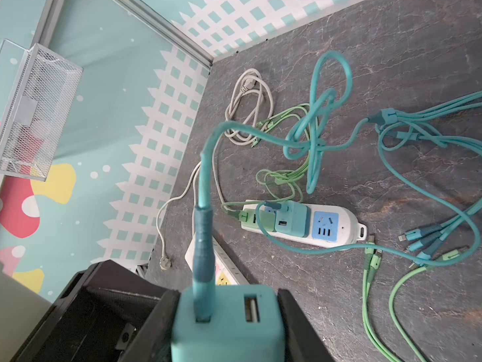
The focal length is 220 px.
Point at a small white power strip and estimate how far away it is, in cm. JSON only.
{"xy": [350, 230], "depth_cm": 26.9}
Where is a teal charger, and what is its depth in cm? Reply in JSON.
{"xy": [229, 351], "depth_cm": 6.6}
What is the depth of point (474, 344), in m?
0.194
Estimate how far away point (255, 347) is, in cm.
6.6
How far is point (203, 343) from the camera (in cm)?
6.7
